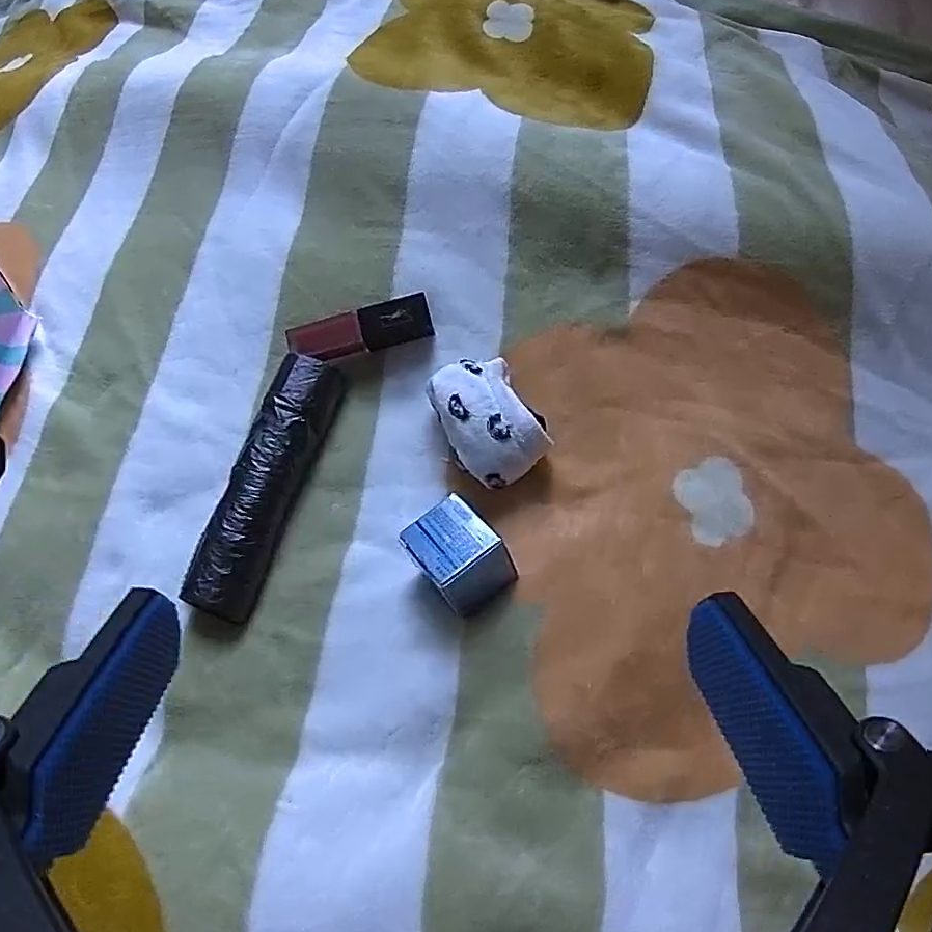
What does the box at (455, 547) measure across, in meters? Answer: 0.034 metres
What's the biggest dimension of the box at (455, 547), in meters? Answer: 0.050 metres
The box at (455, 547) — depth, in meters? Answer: 0.276 metres
